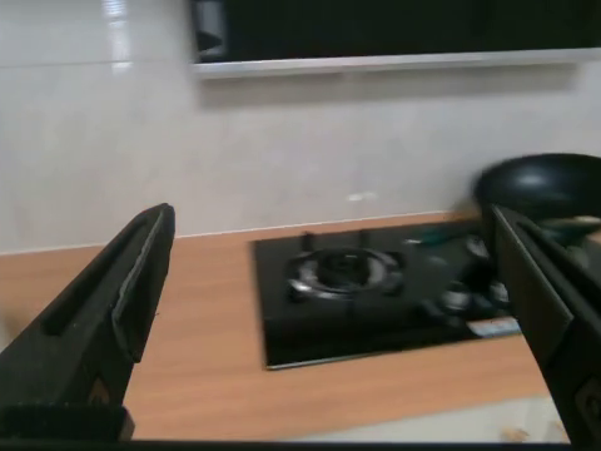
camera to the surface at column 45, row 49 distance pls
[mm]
approximately 790 mm
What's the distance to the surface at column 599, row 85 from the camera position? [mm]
approximately 1037 mm
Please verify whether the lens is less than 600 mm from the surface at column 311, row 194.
no
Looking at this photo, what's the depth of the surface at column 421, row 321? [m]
approximately 0.660 m
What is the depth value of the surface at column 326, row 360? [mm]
approximately 580 mm
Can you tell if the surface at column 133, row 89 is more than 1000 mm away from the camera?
no
